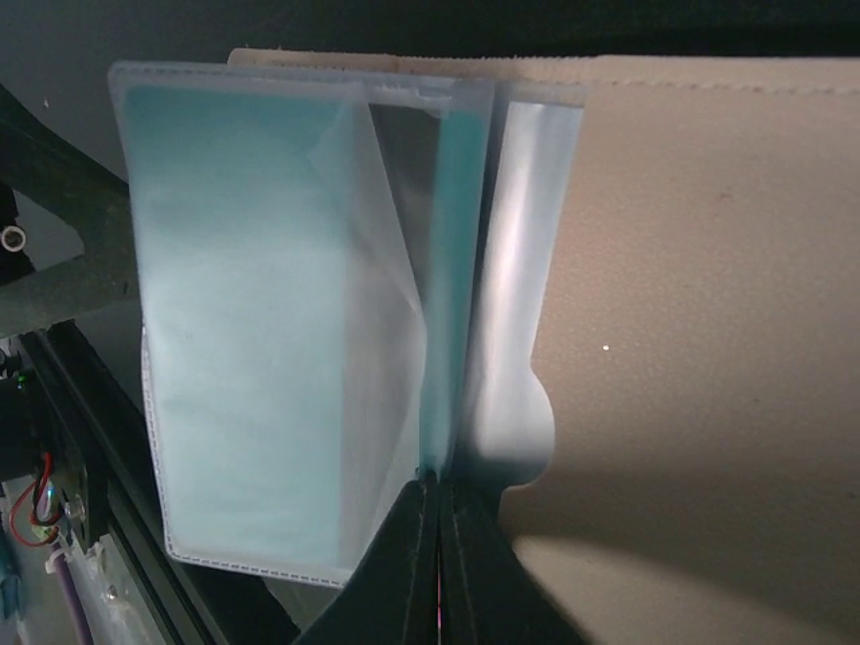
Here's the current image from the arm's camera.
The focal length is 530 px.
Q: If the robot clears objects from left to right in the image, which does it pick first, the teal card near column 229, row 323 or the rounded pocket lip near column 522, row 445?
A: the teal card
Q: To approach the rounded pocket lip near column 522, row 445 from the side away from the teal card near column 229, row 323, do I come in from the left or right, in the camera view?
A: right
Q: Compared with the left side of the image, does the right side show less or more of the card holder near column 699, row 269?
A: more
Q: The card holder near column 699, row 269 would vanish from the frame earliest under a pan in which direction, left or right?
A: left
